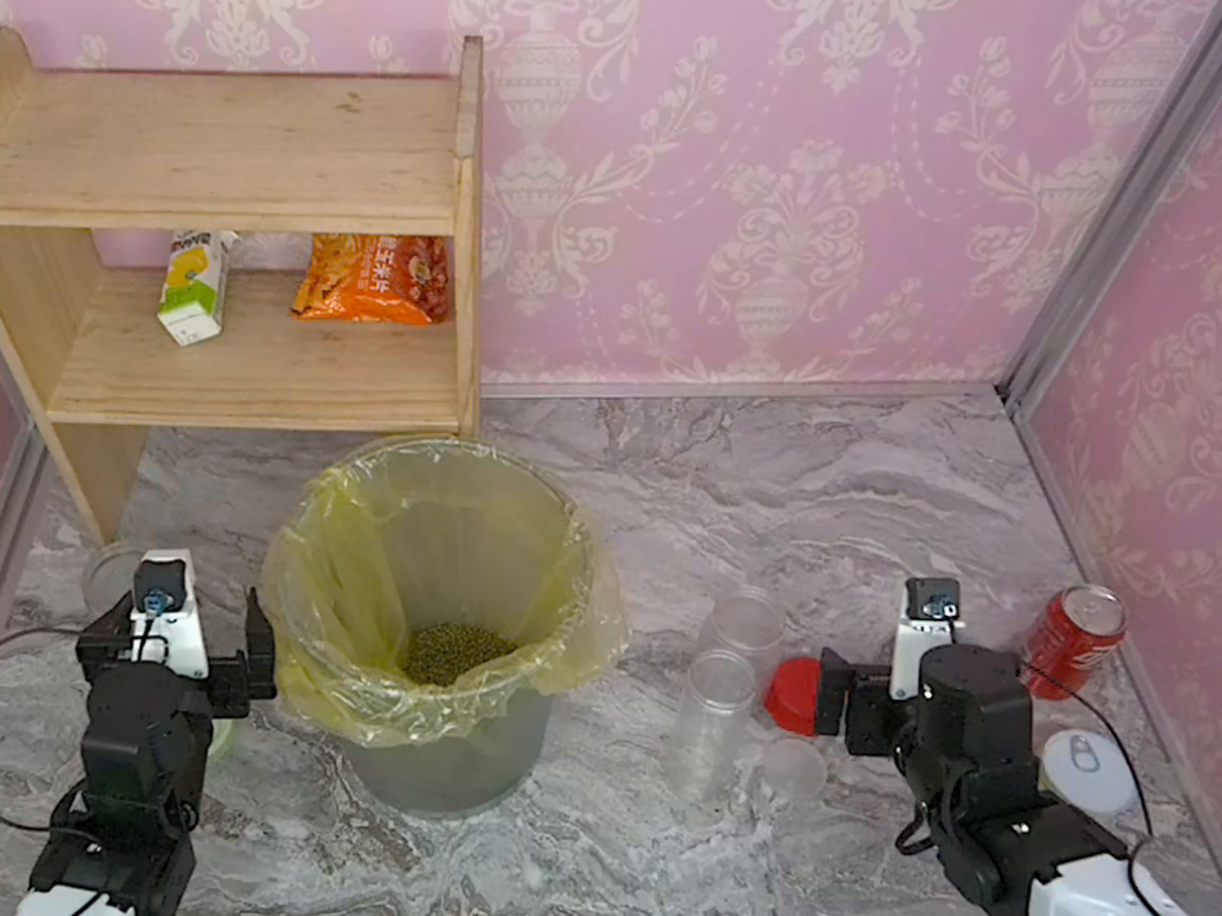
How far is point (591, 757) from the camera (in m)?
0.94
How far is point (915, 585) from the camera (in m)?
0.76
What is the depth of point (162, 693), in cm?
63.5
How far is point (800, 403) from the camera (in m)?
1.23
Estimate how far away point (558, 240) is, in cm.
109.4
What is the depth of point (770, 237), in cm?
109.5
